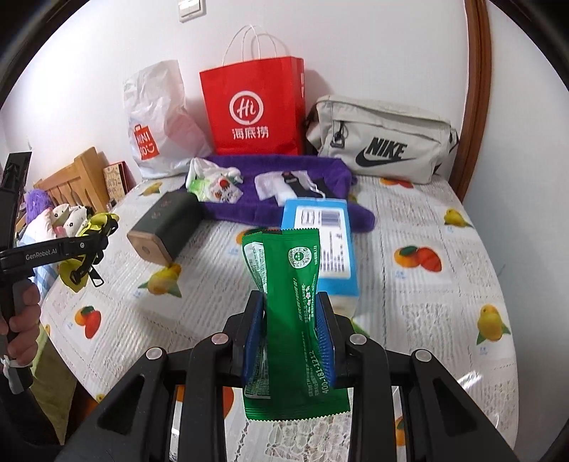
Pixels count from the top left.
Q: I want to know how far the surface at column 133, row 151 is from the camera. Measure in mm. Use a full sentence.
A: From where the picture was taken, the surface at column 133, row 151 is about 488 mm away.
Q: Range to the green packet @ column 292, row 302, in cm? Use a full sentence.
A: The camera sees the green packet @ column 292, row 302 at a depth of 11.7 cm.
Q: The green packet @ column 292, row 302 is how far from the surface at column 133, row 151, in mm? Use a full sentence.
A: The straight-line distance between the surface at column 133, row 151 and the green packet @ column 292, row 302 is 668 mm.
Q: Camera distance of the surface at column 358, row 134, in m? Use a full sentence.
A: From the lens, the surface at column 358, row 134 is about 0.421 m away.
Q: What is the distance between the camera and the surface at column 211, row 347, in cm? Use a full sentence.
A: The surface at column 211, row 347 has a depth from the camera of 7.1 cm.
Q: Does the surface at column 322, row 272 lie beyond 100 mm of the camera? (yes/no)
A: yes
